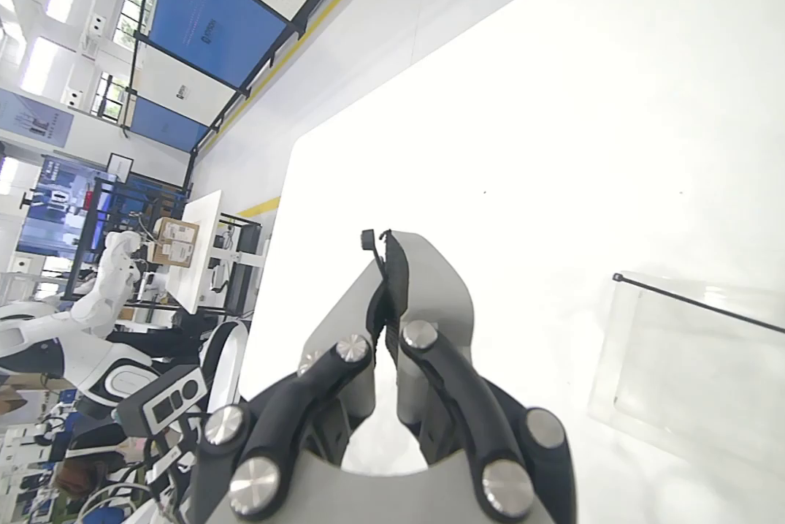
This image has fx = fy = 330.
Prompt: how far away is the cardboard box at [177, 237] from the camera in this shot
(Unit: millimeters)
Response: 1614 millimeters

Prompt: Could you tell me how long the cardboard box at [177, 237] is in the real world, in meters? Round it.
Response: 0.23 meters

